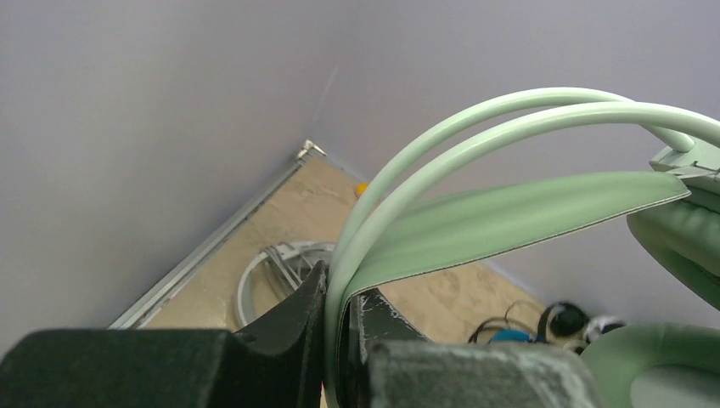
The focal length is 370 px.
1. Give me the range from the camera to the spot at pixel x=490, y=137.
9.8 centimeters
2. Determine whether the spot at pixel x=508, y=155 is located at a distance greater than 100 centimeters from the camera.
No
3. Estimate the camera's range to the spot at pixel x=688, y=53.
54.7 centimeters
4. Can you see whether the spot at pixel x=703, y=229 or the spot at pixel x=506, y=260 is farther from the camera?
The spot at pixel x=506, y=260
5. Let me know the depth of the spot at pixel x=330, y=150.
90.3 centimeters
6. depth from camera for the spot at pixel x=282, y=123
67.9 centimeters
